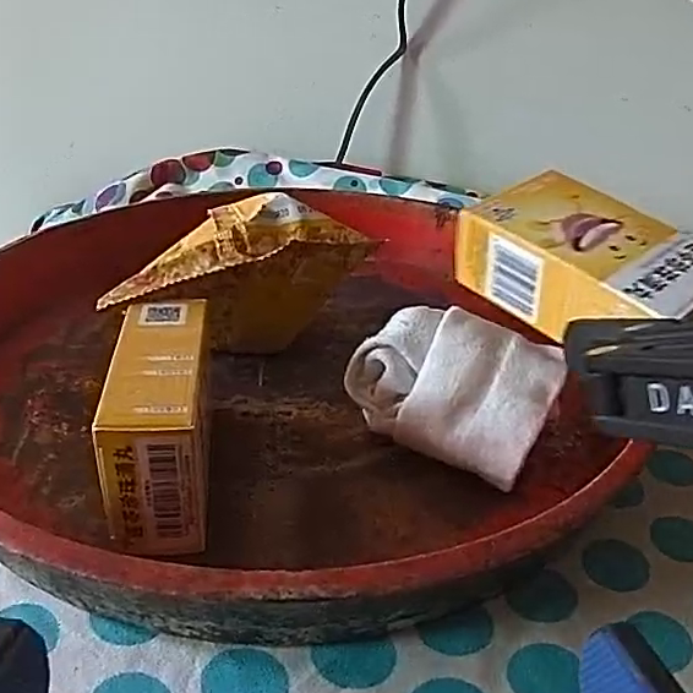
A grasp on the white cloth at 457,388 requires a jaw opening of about 0.076 m.
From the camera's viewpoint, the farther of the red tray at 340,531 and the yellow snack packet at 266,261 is the yellow snack packet.
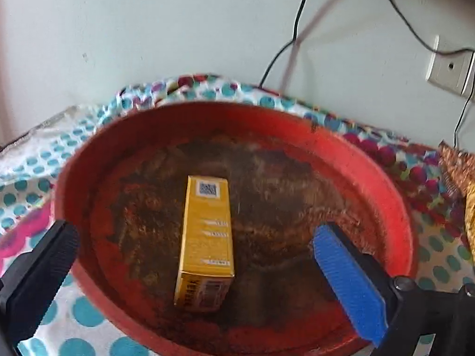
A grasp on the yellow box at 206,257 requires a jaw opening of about 0.031 m.
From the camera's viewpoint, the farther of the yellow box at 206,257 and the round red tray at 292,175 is the round red tray.
